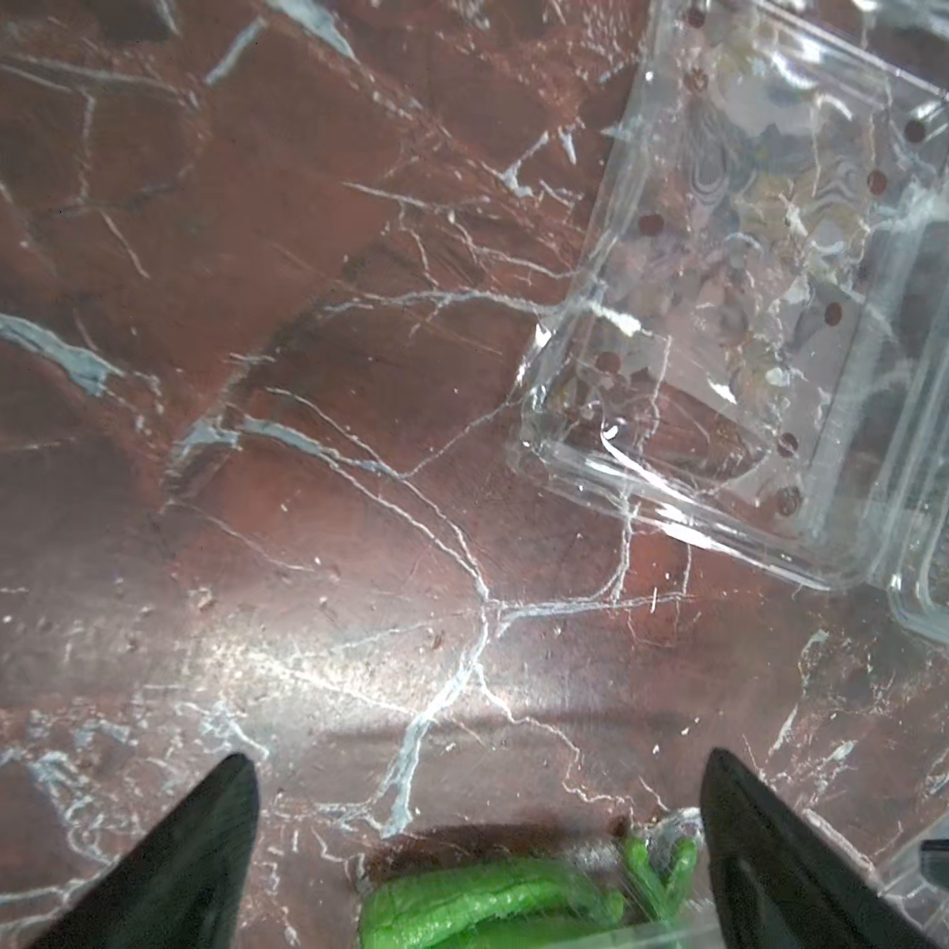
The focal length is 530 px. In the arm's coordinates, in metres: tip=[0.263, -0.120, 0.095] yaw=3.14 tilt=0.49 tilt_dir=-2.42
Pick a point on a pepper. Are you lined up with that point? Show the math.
Pepper: at (427, 907)
Going straight down, the gripper lands at: (381, 605)
Offset right in the picture ≈ 0.008 m
Offset up in the picture ≈ -0.092 m
Picture right, in the arm's axes = (cos(yaw), sin(yaw)) = (cos(3.14), sin(3.14)) = (-1.000, 0.002)
Picture up, in the arm's axes = (-sin(yaw), cos(yaw)) = (-0.002, -1.000)
Move = offset right × picture right + offset up × picture up = 0.008 × (-1.000, 0.002) + (-0.092) × (-0.002, -1.000) = (-0.008, 0.092) m
Target = tip + move = (0.263, -0.120) + (-0.008, 0.092) = (0.255, -0.028) m
Length of the move = √((-0.008)² + 0.092²) = 0.092 m
Lined up (within 0.02 m)? 0.092 ≥ 0.02, so no
